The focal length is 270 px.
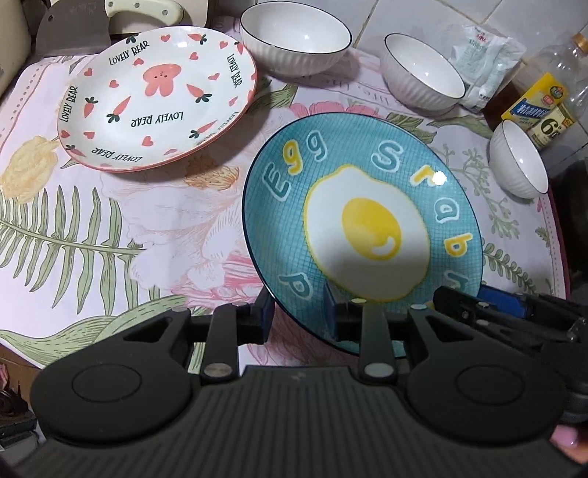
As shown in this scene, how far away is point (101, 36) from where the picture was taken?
0.706 ft

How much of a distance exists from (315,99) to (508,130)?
285mm

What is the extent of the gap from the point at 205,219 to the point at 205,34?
210 mm

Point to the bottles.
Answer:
(543,110)

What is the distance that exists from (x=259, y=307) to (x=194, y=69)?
0.255 meters

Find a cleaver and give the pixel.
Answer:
(70, 33)

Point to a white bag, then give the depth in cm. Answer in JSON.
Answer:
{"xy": [484, 48], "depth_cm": 24.5}

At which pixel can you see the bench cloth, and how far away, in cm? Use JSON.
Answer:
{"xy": [92, 228], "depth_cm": 17.6}

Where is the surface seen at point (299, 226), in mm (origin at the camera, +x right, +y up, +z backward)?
(2, 1, -193)

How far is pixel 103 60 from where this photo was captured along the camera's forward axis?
199 mm

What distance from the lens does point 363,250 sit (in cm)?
19.8

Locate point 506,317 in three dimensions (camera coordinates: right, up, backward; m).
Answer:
(0.111, -0.047, -0.108)

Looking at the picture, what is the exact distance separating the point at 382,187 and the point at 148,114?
0.222m

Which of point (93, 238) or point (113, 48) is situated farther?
point (113, 48)

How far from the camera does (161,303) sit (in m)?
0.174

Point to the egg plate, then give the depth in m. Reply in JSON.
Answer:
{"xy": [363, 228], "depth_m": 0.205}

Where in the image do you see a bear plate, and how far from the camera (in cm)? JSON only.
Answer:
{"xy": [158, 99], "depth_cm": 22.0}

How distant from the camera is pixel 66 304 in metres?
0.152

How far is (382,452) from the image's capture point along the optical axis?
0.035 m

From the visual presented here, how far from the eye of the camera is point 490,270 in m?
0.252

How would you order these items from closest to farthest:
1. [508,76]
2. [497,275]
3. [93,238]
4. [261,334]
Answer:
[261,334] → [93,238] → [497,275] → [508,76]

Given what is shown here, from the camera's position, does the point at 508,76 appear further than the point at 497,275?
Yes

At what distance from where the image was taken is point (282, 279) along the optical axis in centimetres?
16.2
